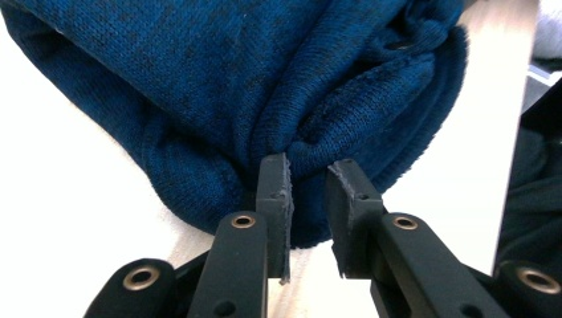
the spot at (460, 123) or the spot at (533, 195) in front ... the spot at (460, 123)
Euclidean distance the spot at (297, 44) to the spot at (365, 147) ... 4.7 centimetres
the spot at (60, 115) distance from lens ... 13.7 centimetres
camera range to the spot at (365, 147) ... 11.3 centimetres
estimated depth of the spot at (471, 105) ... 17.2 centimetres
